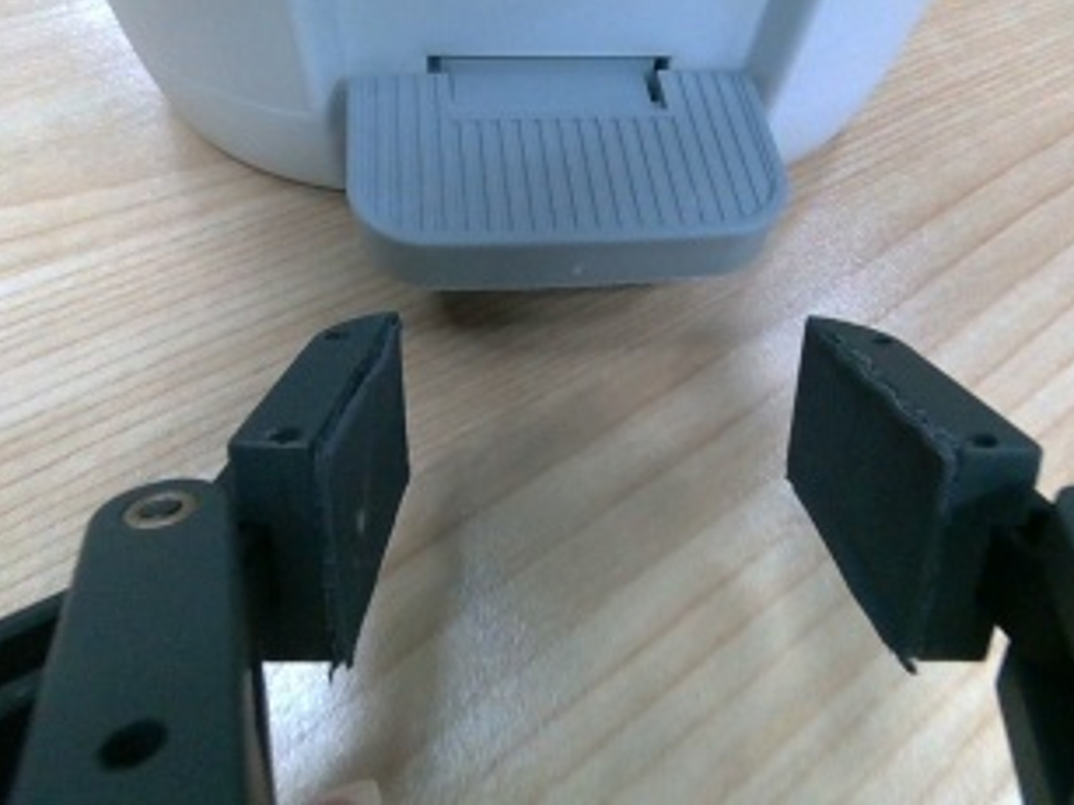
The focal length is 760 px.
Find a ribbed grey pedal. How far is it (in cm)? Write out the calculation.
Location: (550, 169)
Endpoints: (351, 175), (785, 175)
Size in pixels = 785 - 351 = 434 px
True size: about 6.6 cm
Depth = focal length * true size / size in pixels = 760 * 6.6 / 434 = 11.6 cm
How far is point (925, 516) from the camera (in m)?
0.076
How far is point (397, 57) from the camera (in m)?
0.123
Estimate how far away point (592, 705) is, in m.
0.106
